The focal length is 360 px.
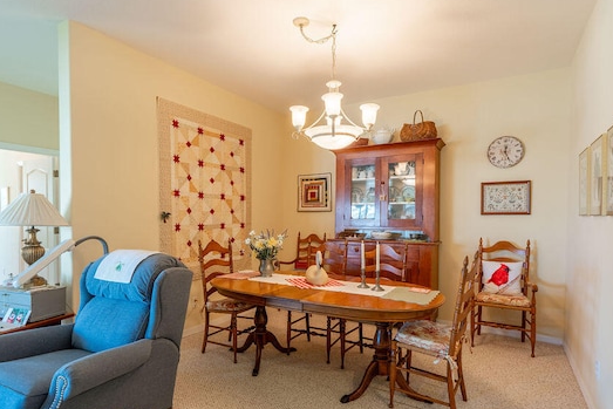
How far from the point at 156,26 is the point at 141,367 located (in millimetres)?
2376

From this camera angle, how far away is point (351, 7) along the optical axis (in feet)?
8.15

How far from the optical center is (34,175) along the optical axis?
4239 mm

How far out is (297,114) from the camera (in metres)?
2.80

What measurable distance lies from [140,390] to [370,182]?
3.15m

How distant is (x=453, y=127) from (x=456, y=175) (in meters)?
0.53

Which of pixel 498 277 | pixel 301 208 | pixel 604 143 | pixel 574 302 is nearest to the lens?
pixel 604 143

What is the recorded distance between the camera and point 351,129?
2.72m

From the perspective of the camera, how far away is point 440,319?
4.18 metres

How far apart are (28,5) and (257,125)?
103 inches

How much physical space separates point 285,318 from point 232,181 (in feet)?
5.57

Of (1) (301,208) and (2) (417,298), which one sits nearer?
(2) (417,298)

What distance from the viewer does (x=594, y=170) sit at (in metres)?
2.32

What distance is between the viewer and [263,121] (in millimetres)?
4786

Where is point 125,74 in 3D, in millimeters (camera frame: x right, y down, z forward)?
(-1540, -1109, 3053)

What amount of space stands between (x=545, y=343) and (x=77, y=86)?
4652 millimetres

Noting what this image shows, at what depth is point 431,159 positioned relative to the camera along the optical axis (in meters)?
3.92

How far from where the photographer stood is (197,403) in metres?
2.31

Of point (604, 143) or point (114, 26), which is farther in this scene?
point (114, 26)

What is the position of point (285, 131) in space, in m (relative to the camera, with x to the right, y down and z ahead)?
(-0.30, -1.03, 5.18)

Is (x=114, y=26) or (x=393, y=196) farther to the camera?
(x=393, y=196)

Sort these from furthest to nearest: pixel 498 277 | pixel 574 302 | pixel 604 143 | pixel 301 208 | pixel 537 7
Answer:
pixel 301 208
pixel 498 277
pixel 574 302
pixel 537 7
pixel 604 143

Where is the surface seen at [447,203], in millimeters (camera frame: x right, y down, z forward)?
(1555, -13, 4109)
